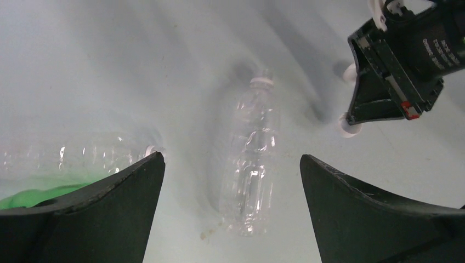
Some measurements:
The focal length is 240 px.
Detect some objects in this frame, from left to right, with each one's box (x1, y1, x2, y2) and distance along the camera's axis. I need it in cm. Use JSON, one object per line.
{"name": "clear plastic bottle", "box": [0, 132, 164, 199], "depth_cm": 34.0}
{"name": "clear plastic bottle", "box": [219, 70, 280, 236], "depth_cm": 32.3}

